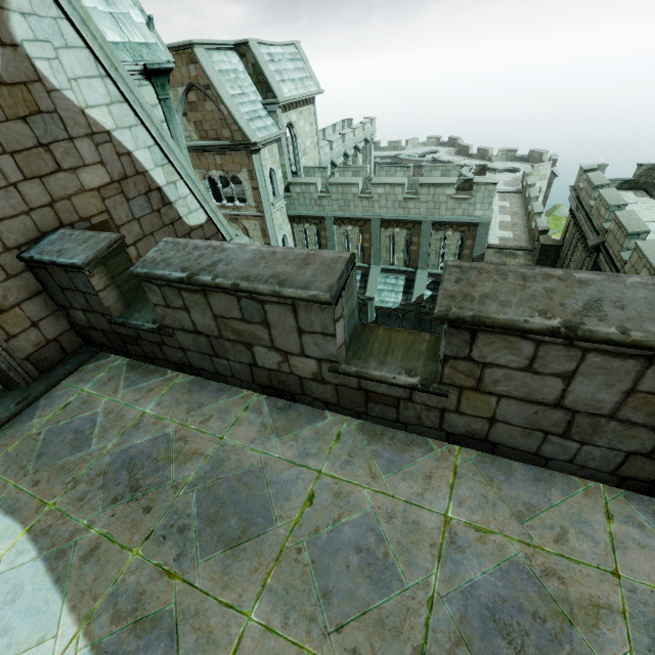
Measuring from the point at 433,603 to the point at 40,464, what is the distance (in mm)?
4197

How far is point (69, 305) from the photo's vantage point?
4621 millimetres

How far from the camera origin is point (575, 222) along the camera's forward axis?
62.9 ft

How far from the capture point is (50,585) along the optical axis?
2.71 metres

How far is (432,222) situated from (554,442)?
19.0 m

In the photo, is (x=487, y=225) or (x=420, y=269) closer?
(x=487, y=225)

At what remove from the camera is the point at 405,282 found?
22750 mm

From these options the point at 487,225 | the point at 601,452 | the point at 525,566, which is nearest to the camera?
the point at 525,566

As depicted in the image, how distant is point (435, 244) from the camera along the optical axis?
816 inches

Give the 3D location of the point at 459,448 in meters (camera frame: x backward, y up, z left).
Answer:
(-3.31, -1.23, -1.33)

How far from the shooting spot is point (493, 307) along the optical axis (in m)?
2.39

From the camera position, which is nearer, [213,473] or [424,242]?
[213,473]

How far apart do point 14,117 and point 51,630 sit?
5449 millimetres

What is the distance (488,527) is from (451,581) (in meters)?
0.54

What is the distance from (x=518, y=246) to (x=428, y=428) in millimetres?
25774

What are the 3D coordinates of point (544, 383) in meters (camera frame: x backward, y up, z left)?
(-2.50, -0.43, -1.66)

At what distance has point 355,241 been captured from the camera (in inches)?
891

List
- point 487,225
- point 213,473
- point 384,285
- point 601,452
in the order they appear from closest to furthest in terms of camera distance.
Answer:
1. point 601,452
2. point 213,473
3. point 487,225
4. point 384,285

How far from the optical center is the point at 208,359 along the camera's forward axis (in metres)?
4.12

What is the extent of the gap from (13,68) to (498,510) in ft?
23.6

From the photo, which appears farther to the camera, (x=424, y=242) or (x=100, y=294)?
(x=424, y=242)

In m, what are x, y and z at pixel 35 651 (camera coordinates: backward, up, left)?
(-2.40, -2.37, 2.14)

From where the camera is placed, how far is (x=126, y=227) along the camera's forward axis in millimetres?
5602
